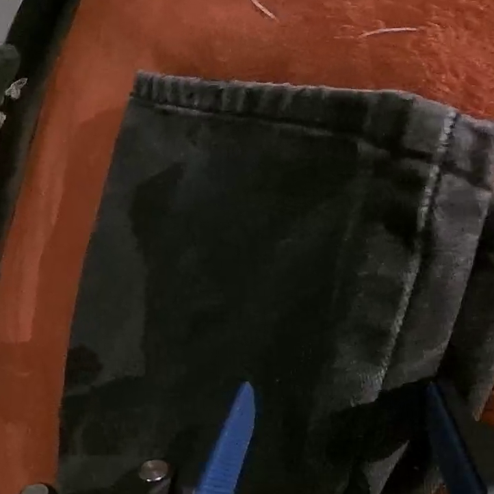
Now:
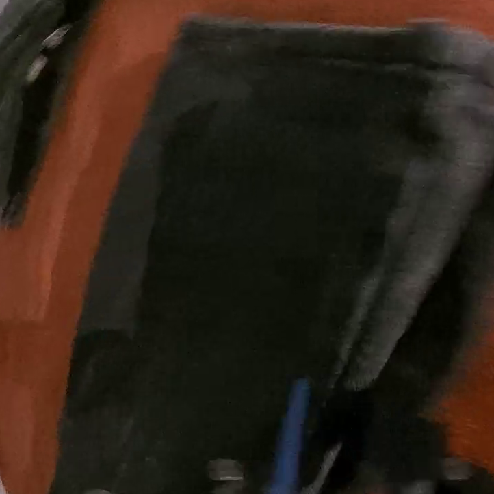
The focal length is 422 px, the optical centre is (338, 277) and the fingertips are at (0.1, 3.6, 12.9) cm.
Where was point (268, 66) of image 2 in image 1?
[227, 129]
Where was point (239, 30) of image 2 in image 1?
[195, 88]
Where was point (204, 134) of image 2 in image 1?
[167, 202]
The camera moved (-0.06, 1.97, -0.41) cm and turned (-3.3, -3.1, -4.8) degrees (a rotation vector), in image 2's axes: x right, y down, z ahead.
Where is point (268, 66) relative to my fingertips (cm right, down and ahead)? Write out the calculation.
In image 1: (227, 129)
Lens distortion: too large to triangulate
Depth ≈ 17.5 cm
Right of the camera ≈ -3.2 cm
Down from the camera ≈ -9.7 cm
From the fingertips = (right, down, depth) - fingertips = (-3.2, -9.7, 17.5) - (0.1, 3.6, 12.9) = (-3.3, -13.3, 4.6) cm
Between the fingers? no
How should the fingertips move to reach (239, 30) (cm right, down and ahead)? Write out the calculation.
In image 1: (195, 88)
Lens distortion: too large to triangulate
Depth ≈ 19.3 cm
Right of the camera ≈ -5.3 cm
Down from the camera ≈ -13.2 cm
From the fingertips = (right, down, depth) - fingertips = (-5.3, -13.2, 19.3) - (0.1, 3.6, 12.9) = (-5.4, -16.8, 6.4) cm
Between the fingers? no
